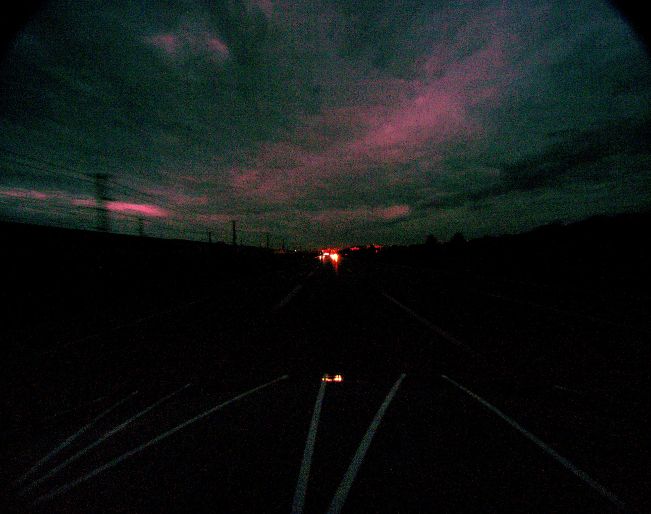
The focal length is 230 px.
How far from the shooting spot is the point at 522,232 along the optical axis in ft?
161

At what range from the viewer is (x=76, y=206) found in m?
27.6

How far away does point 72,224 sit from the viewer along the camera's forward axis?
3215 cm

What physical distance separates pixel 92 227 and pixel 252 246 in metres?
35.0

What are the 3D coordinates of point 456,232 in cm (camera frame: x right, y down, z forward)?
(3741, -791, 6584)

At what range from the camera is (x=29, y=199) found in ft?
75.9

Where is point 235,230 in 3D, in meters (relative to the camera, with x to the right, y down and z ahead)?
(-29.83, -9.58, 75.06)

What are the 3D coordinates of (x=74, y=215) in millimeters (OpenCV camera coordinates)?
(-35246, -6117, 31982)

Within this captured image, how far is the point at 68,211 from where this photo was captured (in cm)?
3033

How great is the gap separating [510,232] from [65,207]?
82.8 meters

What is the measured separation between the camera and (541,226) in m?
42.8

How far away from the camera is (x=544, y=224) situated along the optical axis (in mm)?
47023

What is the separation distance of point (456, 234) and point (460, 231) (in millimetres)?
1481

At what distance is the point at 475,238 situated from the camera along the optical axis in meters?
65.4

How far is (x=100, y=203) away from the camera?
3083 centimetres

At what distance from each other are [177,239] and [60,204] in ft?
37.8
